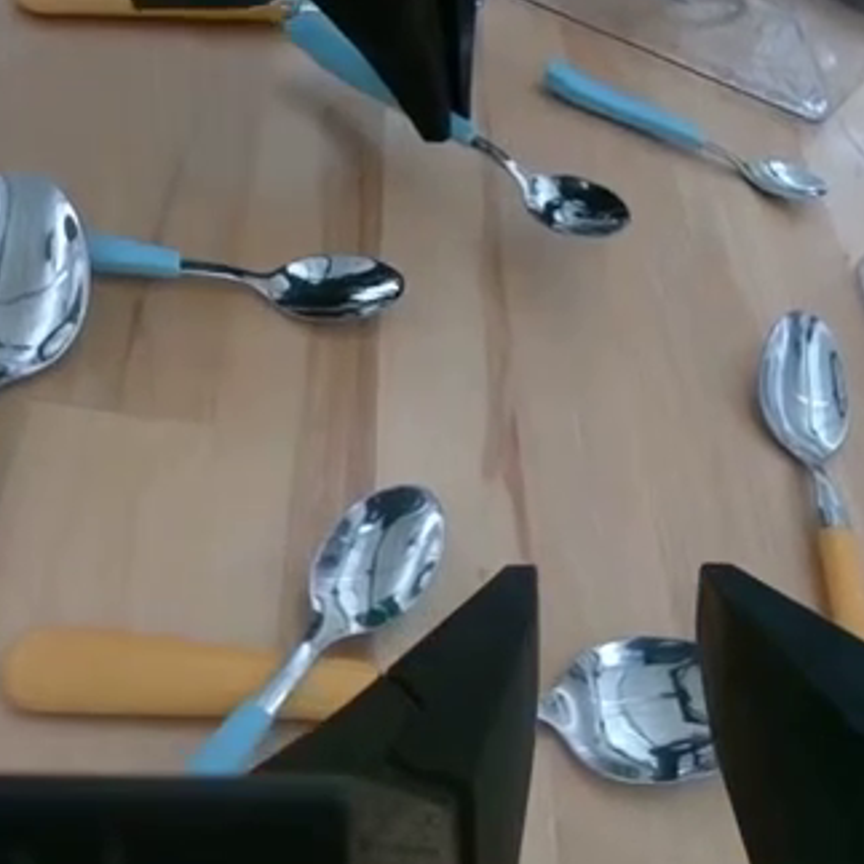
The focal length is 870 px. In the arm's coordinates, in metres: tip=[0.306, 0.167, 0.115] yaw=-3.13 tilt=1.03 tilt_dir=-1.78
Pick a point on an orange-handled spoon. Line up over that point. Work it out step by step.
Orange-handled spoon: pixel (180, 672)
Going straight down, the gripper lands at: (396, 816)
Gap right in the picture ≈ -0.056 m
Gap up in the picture ≈ 0.025 m
Picture right, in the arm's axes = (cos(yaw), sin(yaw)) = (cos(-3.13), sin(-3.13)) = (-1.000, -0.012)
Picture up, in the arm's axes = (-sin(yaw), cos(yaw)) = (0.012, -1.000)
Move = gap right × picture right + gap up × picture up = -0.056 × (-1.000, -0.012) + 0.025 × (0.012, -1.000) = (0.056, -0.024) m
Goal = tip + move = (0.306, 0.167) + (0.056, -0.024) = (0.362, 0.143) m
Length of the move = √(0.056² + (-0.024)²) = 0.061 m
Already lined up (within 0.02 m)? 0.061 ≥ 0.02, so no
